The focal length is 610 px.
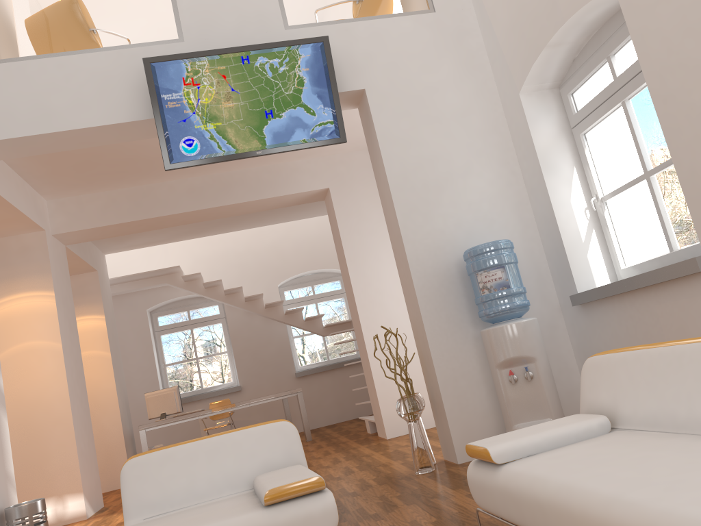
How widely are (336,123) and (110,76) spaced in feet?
5.74

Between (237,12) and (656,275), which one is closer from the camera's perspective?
(656,275)

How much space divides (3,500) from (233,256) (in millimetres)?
6919

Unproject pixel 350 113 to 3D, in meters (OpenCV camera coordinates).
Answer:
(0.00, -1.55, 6.30)

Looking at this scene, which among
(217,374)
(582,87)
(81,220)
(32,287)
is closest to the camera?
(582,87)

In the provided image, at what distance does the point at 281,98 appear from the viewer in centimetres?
461

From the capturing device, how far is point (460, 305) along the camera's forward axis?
15.3 ft

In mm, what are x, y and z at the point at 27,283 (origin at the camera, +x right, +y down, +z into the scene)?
(-3374, 211, 6347)

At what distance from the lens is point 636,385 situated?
236cm

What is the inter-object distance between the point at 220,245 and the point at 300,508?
8.74m

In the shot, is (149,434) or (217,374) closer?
(149,434)

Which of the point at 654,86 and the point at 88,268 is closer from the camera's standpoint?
the point at 654,86

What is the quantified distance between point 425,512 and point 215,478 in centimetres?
114

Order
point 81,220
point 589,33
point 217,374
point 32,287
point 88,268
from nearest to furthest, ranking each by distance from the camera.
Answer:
point 589,33, point 32,287, point 81,220, point 88,268, point 217,374

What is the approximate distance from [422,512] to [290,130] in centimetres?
285

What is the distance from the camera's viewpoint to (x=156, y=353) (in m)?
10.6

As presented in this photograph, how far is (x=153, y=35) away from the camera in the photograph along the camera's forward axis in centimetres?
476

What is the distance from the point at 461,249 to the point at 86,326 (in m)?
5.95

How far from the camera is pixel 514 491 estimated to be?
213 cm

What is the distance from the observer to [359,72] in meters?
4.94

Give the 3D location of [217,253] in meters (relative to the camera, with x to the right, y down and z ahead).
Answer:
(-2.39, -0.18, 10.88)

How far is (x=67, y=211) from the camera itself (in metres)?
6.76

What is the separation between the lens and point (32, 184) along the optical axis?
624 centimetres
